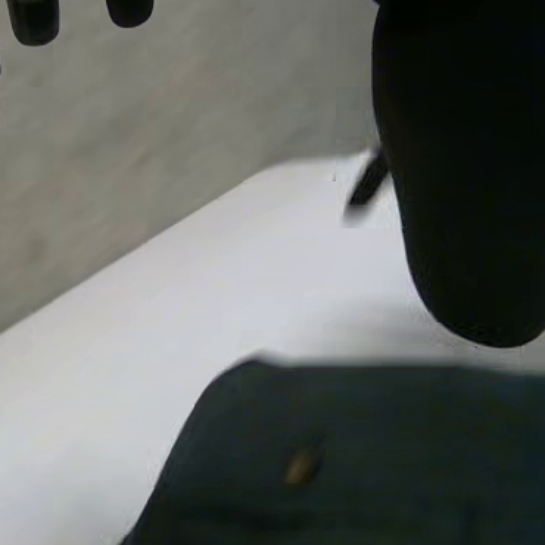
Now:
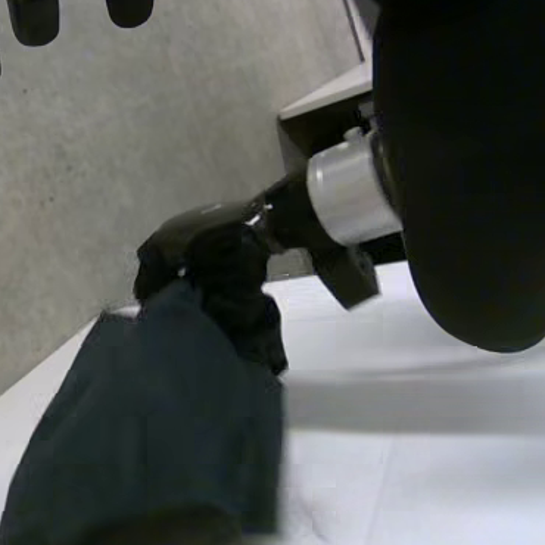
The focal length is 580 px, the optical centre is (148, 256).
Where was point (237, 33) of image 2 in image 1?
out of view
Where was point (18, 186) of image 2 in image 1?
[194, 27]
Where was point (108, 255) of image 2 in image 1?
[279, 108]
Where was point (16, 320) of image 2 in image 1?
[183, 163]
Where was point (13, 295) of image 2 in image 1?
[182, 138]
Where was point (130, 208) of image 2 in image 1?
[308, 60]
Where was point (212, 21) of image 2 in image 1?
out of view
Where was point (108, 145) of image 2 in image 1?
out of view
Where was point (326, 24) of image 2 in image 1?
out of view
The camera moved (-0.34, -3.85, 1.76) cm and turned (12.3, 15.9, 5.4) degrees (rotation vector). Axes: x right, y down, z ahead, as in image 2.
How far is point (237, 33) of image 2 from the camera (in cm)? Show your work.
Same point in image 1: out of view, so can't triangulate
Depth by eye: about 158.5 cm
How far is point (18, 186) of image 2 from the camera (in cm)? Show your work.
Same point in image 1: (194, 27)
Lens distortion: small
Corrected for the turn = (194, 27) rotated by (-12.3, -15.9, -5.4) degrees = (18, 163)
Parallax in y = 163 - 186 = -23 px
Pixels from centre = 163 - 256 = -93 px
Depth = (focal length * move down - pixels from centre * move ahead) / parallax = (580 * (-3.85) - (-93) * 1.76) / (-23) = (-2233 - (-163.68)) / (-23) = -2069.32 / (-23) = 90.0 cm
